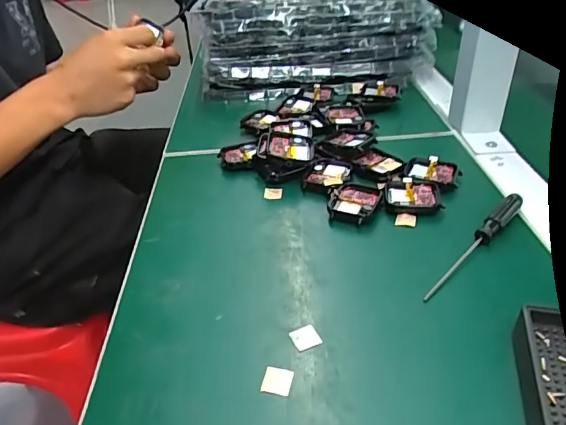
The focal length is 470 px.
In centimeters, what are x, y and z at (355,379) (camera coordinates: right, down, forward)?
(3.9, 9.0, 25.5)

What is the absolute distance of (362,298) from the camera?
11.86 inches

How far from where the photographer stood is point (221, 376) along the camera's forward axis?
0.863 ft

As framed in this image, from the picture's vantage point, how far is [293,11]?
0.555 m

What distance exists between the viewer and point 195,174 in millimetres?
451

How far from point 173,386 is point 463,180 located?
0.288 meters

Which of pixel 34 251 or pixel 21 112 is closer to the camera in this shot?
pixel 21 112

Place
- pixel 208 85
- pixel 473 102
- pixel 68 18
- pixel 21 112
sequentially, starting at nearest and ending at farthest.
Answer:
1. pixel 473 102
2. pixel 21 112
3. pixel 208 85
4. pixel 68 18

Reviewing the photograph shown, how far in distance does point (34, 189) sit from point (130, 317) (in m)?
0.429

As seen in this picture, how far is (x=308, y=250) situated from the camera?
0.348 metres

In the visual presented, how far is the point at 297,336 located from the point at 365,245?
3.89 inches

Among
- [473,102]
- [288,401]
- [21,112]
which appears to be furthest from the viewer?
[21,112]

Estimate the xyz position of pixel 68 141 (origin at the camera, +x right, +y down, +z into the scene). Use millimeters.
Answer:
(-313, -104, 692)

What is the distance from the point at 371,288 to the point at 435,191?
0.401ft

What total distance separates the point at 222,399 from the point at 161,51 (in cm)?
47.9

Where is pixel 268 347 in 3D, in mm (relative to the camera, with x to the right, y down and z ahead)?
(-9, 79, 278)

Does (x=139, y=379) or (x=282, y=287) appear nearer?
(x=139, y=379)

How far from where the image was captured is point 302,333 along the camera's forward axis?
0.286 m

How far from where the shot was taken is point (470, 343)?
272mm

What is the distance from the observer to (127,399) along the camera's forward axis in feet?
0.822

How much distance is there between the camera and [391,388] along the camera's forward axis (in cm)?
25.1

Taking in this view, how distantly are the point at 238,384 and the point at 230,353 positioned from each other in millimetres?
22

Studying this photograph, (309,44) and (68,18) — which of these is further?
(68,18)
